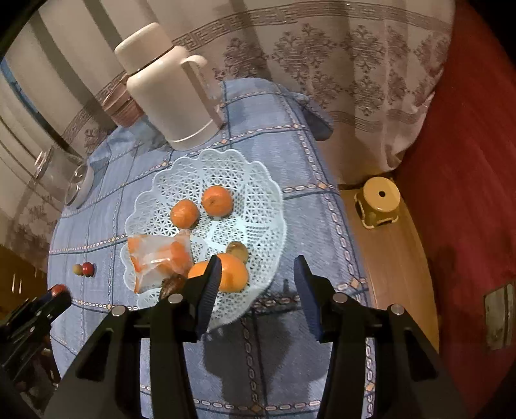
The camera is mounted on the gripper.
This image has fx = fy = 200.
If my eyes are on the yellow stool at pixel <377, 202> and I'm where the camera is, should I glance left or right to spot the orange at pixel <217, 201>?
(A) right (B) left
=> (B) left
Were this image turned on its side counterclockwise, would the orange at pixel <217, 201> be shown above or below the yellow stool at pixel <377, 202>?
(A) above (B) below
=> (B) below
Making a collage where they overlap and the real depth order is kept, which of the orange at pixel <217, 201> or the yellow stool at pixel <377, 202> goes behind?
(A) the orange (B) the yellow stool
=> (B) the yellow stool
